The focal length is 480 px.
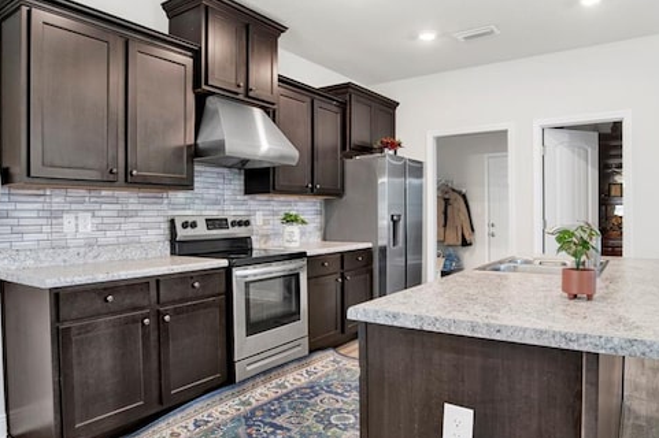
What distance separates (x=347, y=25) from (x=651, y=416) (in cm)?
324

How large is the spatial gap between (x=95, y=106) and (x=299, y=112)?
73.2 inches

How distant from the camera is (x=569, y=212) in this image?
478 cm

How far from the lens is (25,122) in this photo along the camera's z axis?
7.37ft

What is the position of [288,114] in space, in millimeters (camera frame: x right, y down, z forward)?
(-341, -865, 3956)

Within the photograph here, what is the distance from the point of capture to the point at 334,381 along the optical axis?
10.2 ft

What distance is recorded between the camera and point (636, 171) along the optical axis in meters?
4.06

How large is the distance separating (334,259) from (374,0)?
1933 millimetres

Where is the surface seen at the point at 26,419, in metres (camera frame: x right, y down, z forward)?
(-1.45, 0.96, 2.26)

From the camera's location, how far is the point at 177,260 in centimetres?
279

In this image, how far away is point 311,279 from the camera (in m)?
3.63

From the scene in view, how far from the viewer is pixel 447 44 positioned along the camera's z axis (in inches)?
164

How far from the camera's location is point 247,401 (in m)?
2.76

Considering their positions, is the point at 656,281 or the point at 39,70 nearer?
the point at 656,281

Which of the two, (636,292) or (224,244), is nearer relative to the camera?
(636,292)

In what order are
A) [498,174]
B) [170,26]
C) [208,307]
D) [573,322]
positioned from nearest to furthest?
[573,322], [208,307], [170,26], [498,174]

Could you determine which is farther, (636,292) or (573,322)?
(636,292)

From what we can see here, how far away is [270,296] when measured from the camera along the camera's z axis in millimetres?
3210

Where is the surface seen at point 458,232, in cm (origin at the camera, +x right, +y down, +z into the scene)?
(187, 19, 698)

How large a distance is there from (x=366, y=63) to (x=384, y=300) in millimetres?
3691

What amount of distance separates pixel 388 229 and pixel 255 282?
5.53 feet

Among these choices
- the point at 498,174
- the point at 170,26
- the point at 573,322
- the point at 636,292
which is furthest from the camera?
the point at 498,174

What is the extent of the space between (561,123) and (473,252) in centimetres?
302
